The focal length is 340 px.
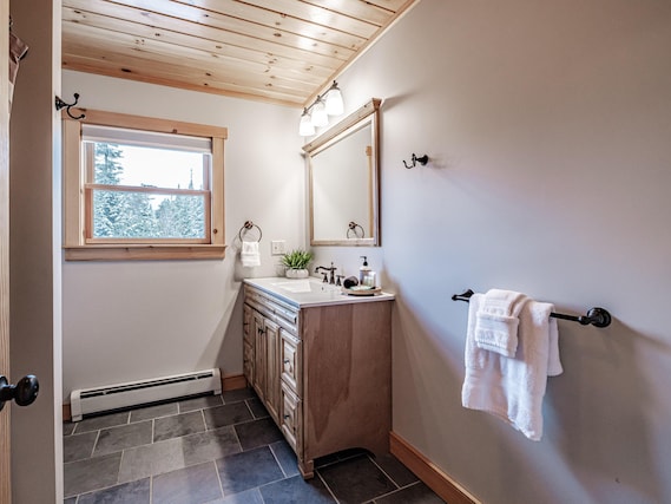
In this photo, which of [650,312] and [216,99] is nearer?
[650,312]

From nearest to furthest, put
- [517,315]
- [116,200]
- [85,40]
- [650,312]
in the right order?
1. [650,312]
2. [517,315]
3. [85,40]
4. [116,200]

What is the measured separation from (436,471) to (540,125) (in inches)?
60.7

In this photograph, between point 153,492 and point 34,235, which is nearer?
point 34,235

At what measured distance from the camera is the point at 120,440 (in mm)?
1978

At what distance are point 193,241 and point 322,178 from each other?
1127 mm

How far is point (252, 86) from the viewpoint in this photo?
2661 mm

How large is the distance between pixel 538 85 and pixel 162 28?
199cm

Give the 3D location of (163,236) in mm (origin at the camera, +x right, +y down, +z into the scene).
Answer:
(-1317, -116, 2531)

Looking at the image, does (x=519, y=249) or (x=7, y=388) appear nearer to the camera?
(x=7, y=388)

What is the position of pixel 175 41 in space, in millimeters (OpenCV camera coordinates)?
(-996, -1299, 2058)

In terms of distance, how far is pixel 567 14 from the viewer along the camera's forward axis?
3.68 ft

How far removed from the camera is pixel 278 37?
204cm

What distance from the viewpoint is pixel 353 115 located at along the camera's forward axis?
2.17 m

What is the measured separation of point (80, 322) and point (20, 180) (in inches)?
62.3

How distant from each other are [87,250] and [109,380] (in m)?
0.93

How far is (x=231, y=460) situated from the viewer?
5.94ft

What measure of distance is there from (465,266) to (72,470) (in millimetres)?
2212

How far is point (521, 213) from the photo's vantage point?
1.27m

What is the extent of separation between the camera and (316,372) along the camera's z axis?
5.65ft

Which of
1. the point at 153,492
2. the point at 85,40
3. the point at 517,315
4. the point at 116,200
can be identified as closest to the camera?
the point at 517,315

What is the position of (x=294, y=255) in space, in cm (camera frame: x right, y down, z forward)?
(-35, 3, 280)

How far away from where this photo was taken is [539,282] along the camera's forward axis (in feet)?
3.97
